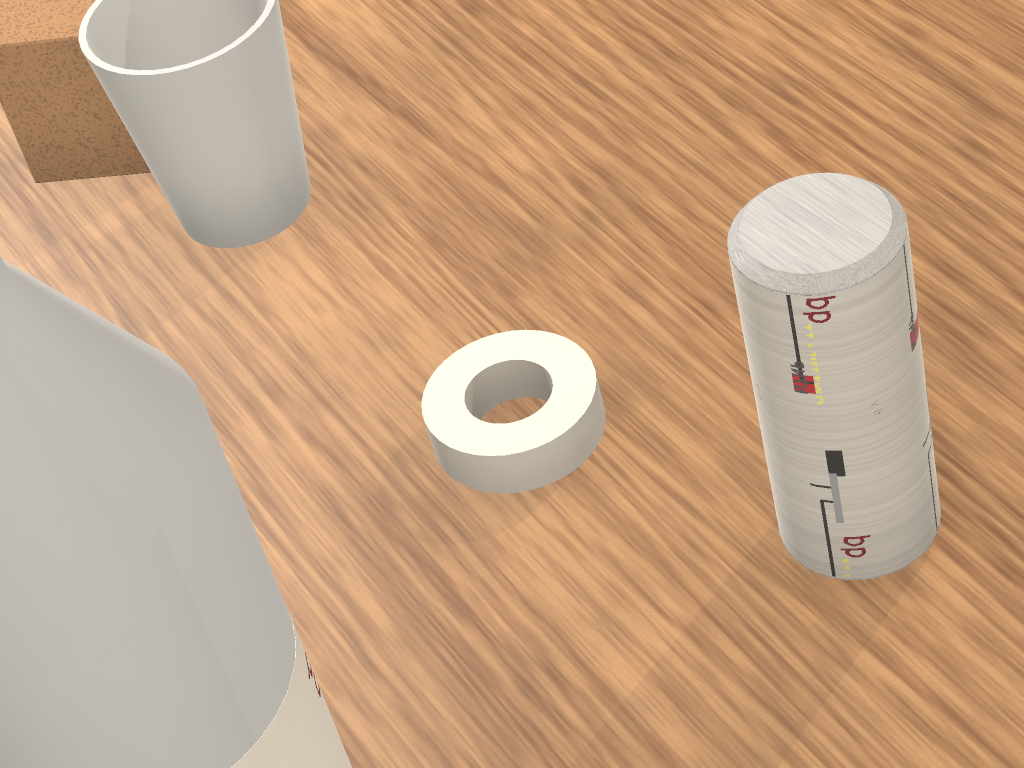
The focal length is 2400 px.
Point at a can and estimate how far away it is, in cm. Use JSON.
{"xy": [838, 372], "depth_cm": 70.9}
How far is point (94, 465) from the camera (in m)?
0.515
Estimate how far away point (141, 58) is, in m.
0.960
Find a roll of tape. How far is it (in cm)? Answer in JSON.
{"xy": [523, 441], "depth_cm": 82.8}
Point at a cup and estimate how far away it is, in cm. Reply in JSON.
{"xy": [206, 109], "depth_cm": 91.0}
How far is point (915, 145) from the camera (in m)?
0.929
